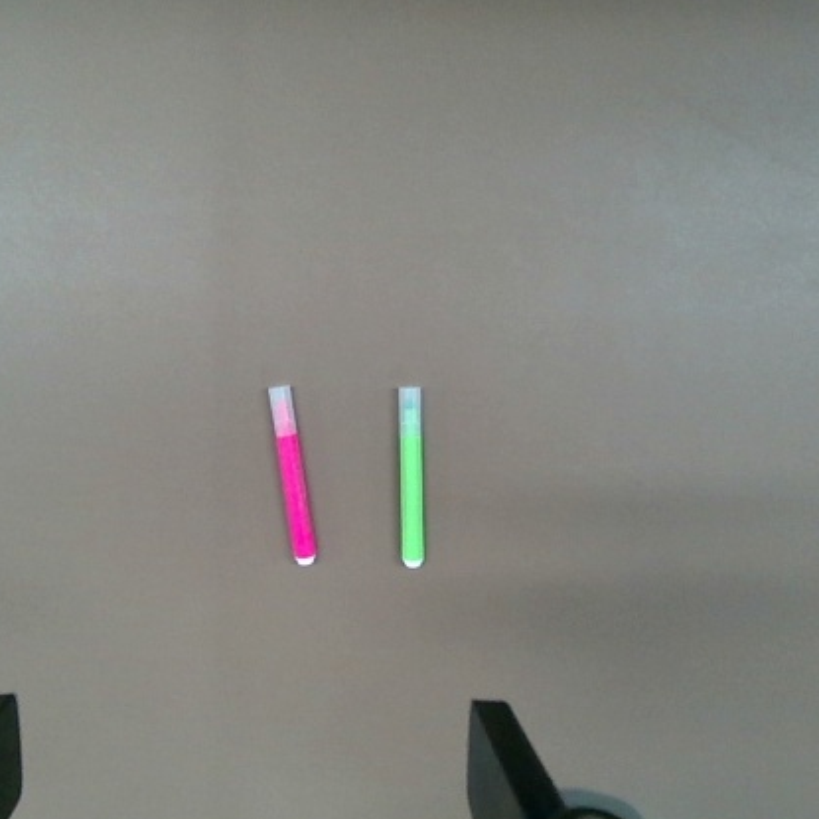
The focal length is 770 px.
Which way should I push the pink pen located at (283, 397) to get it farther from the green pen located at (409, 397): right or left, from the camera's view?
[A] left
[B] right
A
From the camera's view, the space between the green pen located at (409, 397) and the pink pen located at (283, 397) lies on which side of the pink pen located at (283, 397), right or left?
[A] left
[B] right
B
